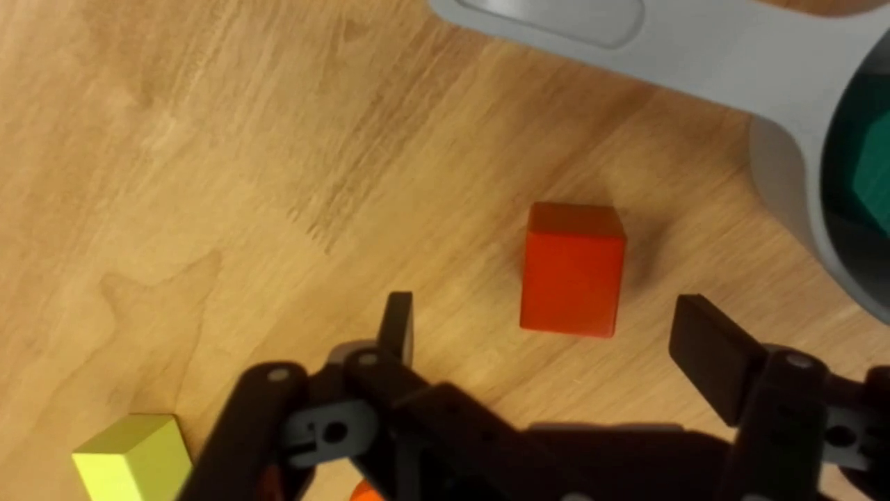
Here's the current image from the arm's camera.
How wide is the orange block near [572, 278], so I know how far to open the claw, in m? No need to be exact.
About 0.03 m.
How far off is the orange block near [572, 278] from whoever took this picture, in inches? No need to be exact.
About 6 in.
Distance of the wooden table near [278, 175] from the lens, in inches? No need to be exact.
About 8 in.
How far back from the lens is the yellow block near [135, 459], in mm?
About 223 mm.
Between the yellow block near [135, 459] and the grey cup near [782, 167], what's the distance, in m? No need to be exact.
About 0.26 m.
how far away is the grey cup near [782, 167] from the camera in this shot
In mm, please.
About 121 mm.
